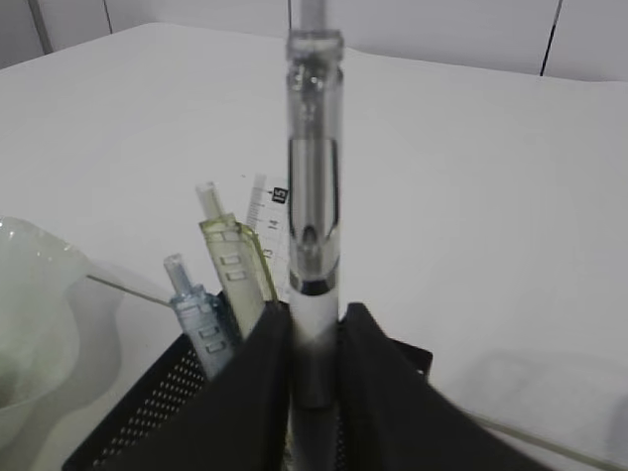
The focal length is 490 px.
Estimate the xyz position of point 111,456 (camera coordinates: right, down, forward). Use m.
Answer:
(-0.052, 0.057, 0.129)

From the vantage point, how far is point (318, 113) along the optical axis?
0.085 metres

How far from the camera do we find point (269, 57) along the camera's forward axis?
2.420 feet

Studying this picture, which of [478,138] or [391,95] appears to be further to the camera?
[391,95]

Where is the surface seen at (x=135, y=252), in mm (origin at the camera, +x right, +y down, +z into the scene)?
(-130, 12, 358)

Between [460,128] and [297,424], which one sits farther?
[460,128]

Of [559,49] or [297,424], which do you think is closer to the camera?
[297,424]

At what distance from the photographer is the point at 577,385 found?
0.263 metres

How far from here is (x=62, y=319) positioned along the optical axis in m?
0.245

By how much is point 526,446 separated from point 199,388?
0.540ft

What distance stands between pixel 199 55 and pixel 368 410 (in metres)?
0.763

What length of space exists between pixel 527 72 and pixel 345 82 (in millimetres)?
270

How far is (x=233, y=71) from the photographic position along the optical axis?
0.683 metres

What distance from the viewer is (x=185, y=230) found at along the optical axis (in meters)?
0.379

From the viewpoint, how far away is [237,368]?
8.8 cm

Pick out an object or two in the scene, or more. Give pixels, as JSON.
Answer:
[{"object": "clear plastic pen", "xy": [314, 195]}]

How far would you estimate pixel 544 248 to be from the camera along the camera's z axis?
14.12 inches

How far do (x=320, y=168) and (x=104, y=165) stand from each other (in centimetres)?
43.0
